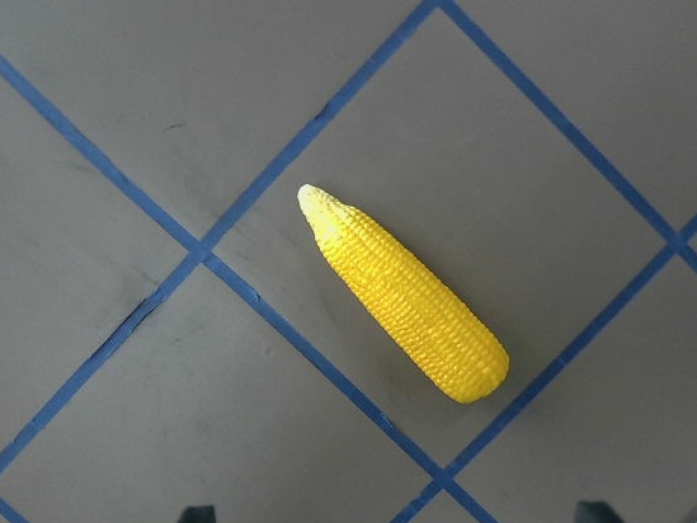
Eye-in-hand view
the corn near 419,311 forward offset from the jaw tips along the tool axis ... 0.217 m.
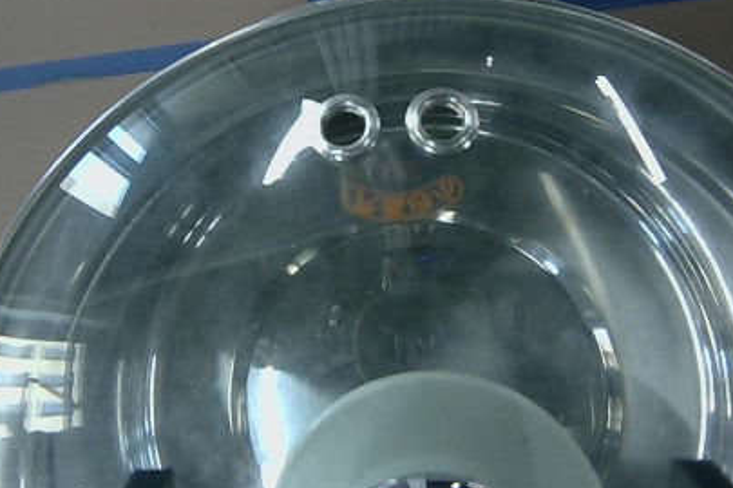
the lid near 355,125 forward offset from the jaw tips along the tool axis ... 0.076 m.
